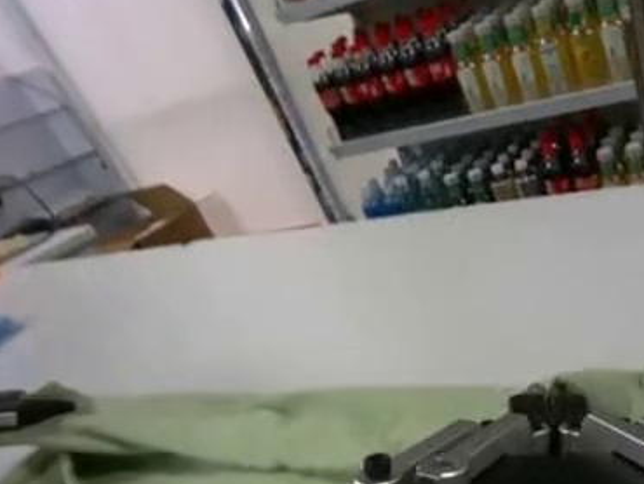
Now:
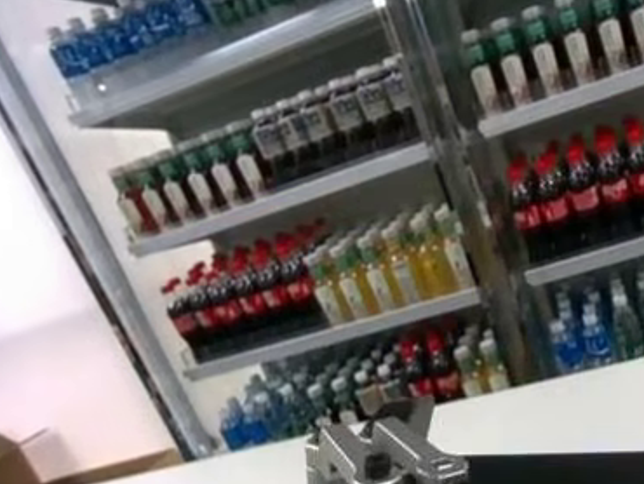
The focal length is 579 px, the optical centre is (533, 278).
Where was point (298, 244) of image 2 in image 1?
[440, 20]
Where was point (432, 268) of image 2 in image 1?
[584, 56]
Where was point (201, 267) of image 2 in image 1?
[343, 40]
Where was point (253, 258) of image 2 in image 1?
[394, 33]
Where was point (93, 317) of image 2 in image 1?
[252, 89]
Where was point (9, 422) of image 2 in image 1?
[185, 183]
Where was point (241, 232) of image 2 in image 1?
[383, 2]
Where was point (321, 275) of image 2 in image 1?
[463, 56]
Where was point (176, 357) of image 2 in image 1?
[322, 133]
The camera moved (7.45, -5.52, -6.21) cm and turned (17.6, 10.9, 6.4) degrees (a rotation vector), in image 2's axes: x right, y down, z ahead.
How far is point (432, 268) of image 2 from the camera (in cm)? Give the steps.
Match in image 1: (584, 56)
Lens distortion: small
Without the rotation = (584, 56) rotated by (-17.6, -10.9, -6.4) degrees = (459, 245)
Parallax in x = 459 − 432 = 27 px
Pixels from centre = 459 − 533 = -74 px
Depth = (focal length × move right − pixels from centre × move ahead) / parallax = (579 × 7.45 − (-74) × (-6.21)) / 27 = (4313.55 − 459.54) / 27 = 3854.01 / 27 = 142.7 cm
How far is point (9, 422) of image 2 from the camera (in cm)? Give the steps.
Match in image 1: (185, 183)
Lens distortion: small
Without the rotation = (185, 183) rotated by (-17.6, -10.9, -6.4) degrees = (10, 415)
Parallax in y = 415 − 422 = -7 px, too small to triangulate
Depth by eye ≈ 247.5 cm
